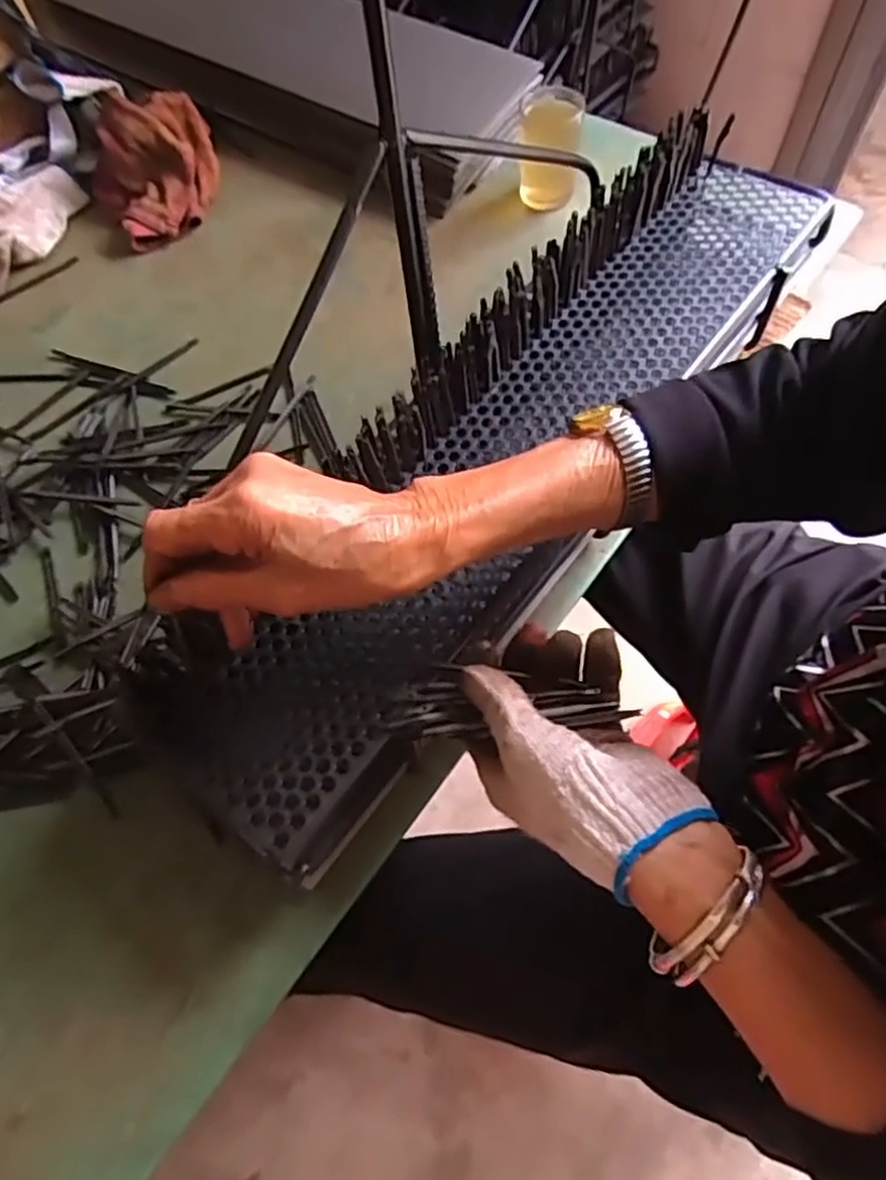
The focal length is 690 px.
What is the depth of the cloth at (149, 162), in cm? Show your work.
Edge pixels: (157, 91), (156, 248)
Real size ≈ 15.8 cm
Apparent size = √((157 − 156)² + (248 − 91)²) = 157 px
Distance = focal length × real size / apparent size = 690 × 15.8 / 157 = 69.4 cm
